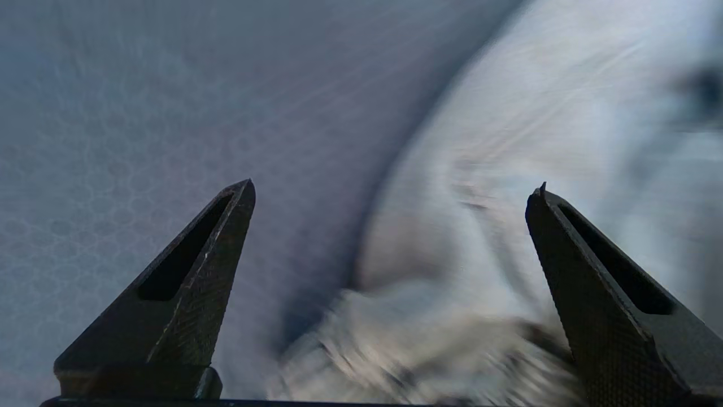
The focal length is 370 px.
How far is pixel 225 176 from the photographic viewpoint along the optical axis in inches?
6.75

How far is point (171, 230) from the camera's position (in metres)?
0.164

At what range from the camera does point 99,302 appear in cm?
15.7
